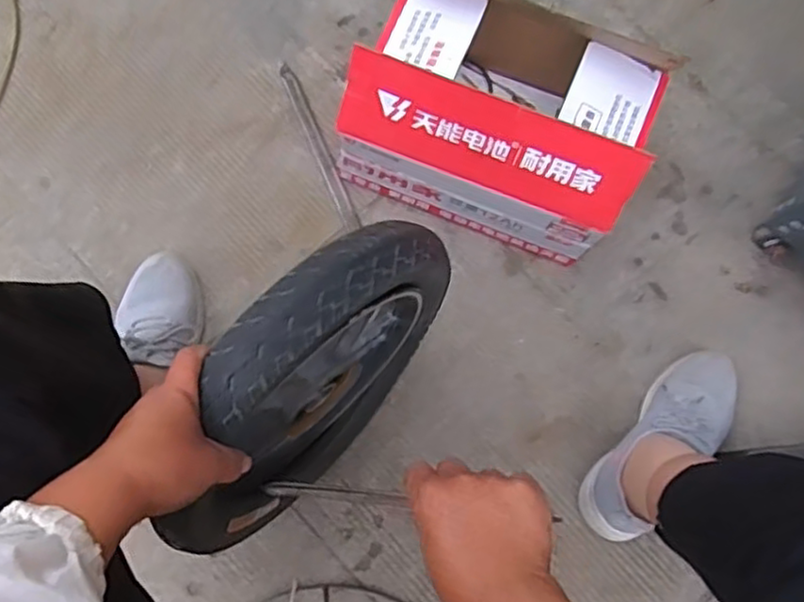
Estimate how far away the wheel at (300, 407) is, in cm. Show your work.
Endpoints: (435, 233), (156, 533)
Physical size ≈ 36.9 cm
Apparent size = √((435 - 156)² + (533 - 233)²) = 410 px
Focal length ≈ 700 px
Depth = focal length × physical size / apparent size = 700 × 36.9 / 410 = 63.0 cm
